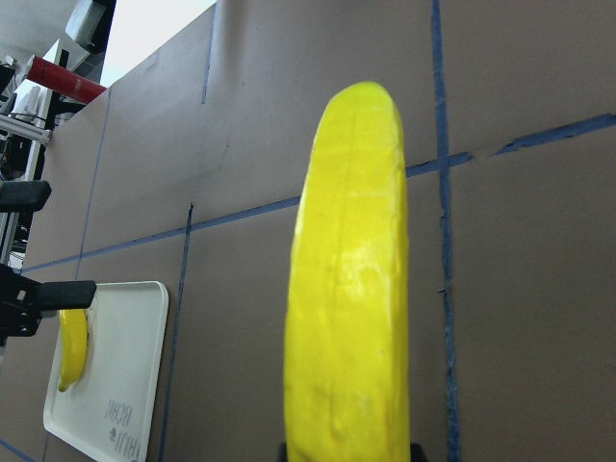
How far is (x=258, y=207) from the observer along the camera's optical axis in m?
0.553

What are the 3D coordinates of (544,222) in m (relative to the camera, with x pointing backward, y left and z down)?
(-0.323, -0.171, -0.005)

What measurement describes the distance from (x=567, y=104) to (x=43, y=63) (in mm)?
1234

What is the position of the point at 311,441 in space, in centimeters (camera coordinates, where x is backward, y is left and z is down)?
(-11.3, -0.1, 5.4)

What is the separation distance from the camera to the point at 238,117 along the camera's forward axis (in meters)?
0.632

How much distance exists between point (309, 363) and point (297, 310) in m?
0.015

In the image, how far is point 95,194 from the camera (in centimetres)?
94.0

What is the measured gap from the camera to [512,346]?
1.045 ft

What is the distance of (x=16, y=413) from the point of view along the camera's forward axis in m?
0.967

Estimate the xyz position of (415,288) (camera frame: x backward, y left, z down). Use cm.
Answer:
(-38.1, -9.1, 5.0)

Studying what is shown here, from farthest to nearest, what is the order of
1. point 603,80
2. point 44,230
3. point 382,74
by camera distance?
point 44,230 > point 382,74 > point 603,80

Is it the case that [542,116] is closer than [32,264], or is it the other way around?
[542,116]

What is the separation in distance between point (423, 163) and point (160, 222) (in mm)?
471

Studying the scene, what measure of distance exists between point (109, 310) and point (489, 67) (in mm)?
692

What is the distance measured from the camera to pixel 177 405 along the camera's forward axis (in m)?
0.575

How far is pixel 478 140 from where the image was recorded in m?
0.372

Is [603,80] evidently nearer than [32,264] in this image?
Yes

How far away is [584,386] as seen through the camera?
0.284m

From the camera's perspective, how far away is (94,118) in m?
1.058

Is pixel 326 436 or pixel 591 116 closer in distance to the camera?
pixel 326 436

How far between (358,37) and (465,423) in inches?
15.89

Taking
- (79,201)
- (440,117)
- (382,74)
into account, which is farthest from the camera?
(79,201)

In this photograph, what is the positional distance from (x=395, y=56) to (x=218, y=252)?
323 millimetres
